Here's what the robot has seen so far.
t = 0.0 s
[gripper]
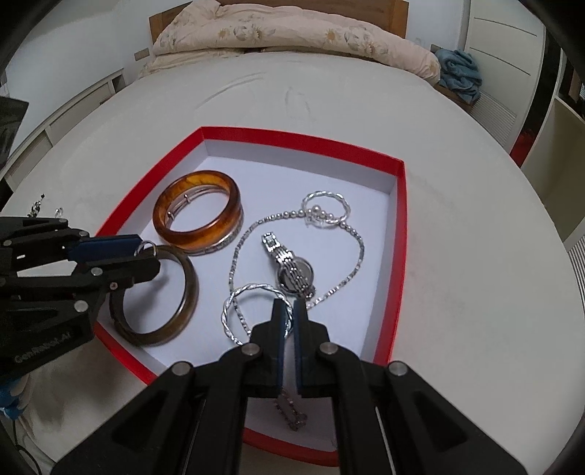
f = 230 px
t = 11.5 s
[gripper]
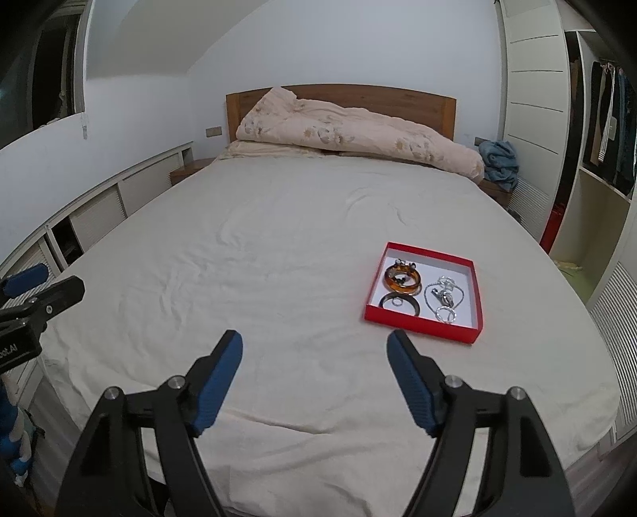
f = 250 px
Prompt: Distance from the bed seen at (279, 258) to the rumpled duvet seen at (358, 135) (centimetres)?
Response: 110.8 centimeters

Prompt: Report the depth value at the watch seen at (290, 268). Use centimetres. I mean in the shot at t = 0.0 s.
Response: Maybe 13.6 centimeters.

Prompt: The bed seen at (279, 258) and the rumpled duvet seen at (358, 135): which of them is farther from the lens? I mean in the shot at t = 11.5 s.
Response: The rumpled duvet is further.

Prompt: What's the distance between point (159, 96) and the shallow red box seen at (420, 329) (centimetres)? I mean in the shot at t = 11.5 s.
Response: Around 219.1 centimeters.

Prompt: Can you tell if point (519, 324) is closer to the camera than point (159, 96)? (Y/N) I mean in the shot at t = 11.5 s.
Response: Y

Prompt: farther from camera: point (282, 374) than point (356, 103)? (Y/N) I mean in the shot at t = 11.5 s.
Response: N

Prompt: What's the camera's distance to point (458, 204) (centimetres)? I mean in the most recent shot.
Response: I'd estimate 81.9 centimeters.

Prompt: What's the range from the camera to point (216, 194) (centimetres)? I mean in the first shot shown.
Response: Close to 18.9 centimeters.

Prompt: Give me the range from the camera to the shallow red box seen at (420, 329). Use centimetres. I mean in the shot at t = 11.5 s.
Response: The depth is 35.9 centimeters.

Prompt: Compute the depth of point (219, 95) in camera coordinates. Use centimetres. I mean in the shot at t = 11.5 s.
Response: The depth is 157.2 centimeters.

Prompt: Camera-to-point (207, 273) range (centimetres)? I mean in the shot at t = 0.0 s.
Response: 14.7 centimeters, roughly.

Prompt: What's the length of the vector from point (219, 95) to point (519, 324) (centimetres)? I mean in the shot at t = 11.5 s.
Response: approx 233.3 centimeters

